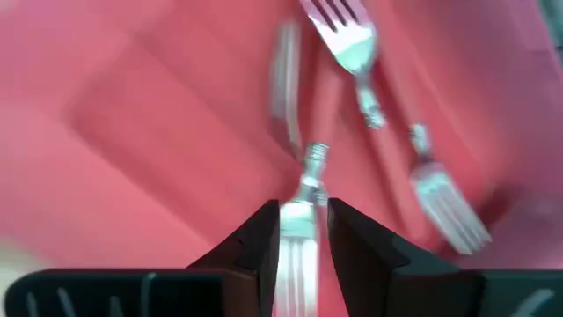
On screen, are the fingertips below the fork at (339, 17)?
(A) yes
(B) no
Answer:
A
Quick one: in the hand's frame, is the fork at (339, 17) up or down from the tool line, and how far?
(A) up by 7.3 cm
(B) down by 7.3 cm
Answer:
A
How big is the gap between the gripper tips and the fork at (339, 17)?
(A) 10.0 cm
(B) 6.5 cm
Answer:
A
